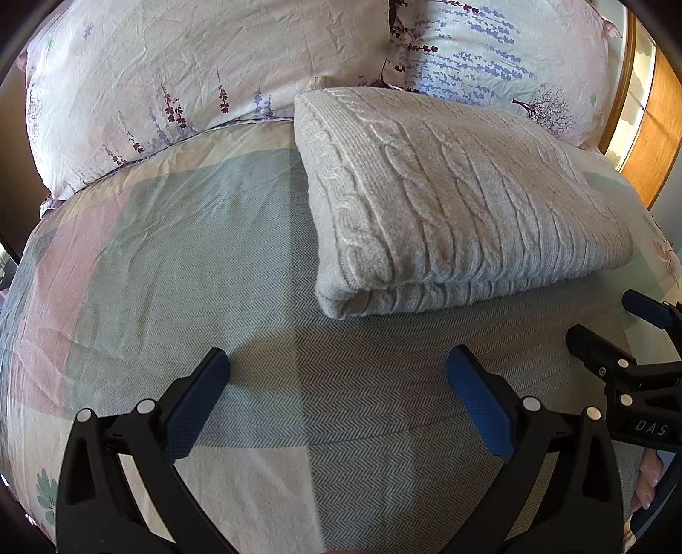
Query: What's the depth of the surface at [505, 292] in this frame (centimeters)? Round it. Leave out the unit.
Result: 11
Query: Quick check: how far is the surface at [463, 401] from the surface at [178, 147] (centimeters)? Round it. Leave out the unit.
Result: 31
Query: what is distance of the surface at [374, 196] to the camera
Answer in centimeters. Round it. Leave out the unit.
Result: 9
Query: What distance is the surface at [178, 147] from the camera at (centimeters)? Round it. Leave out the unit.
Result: 21
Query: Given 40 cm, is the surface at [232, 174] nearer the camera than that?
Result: Yes
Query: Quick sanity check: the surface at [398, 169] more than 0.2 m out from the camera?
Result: No
